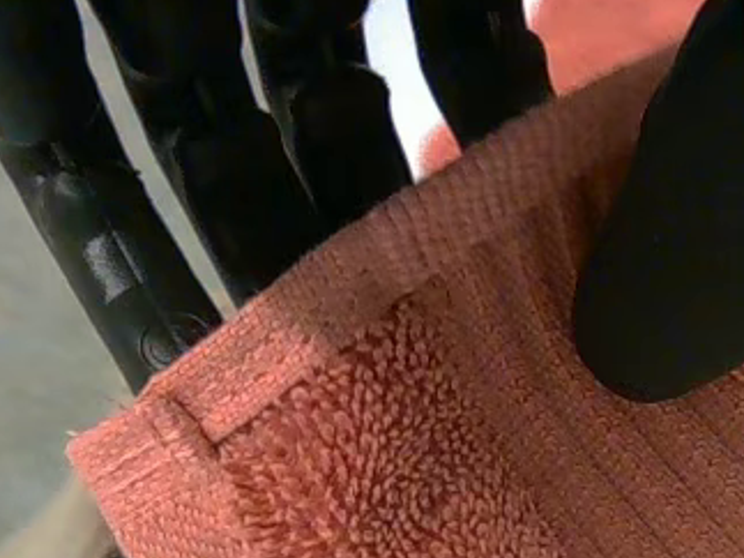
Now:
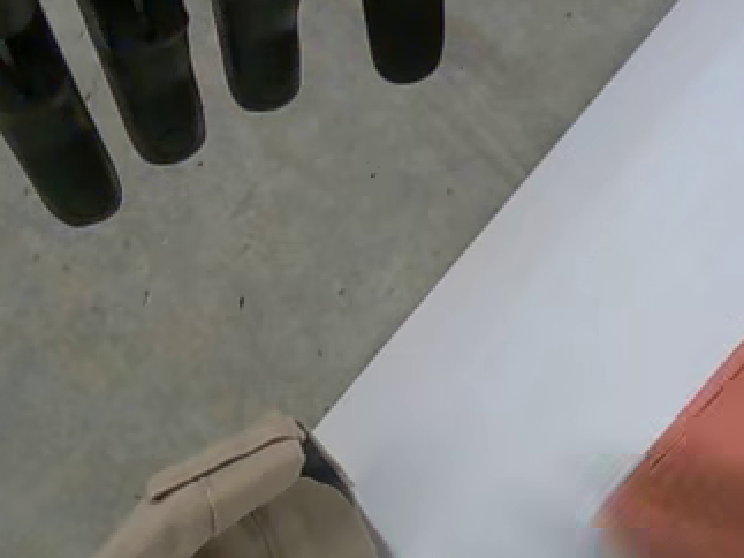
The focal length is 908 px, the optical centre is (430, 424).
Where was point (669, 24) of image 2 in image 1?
out of view
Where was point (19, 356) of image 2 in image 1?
out of view
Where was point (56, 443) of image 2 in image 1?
out of view
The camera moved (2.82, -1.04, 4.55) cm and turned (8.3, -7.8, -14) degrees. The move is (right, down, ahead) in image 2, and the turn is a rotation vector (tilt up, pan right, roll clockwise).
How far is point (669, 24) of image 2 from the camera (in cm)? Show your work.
Same point in image 1: out of view, so can't triangulate
Depth ≈ 65.8 cm
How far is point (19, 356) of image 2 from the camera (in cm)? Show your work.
Same point in image 1: out of view, so can't triangulate
Depth ≈ 61.2 cm
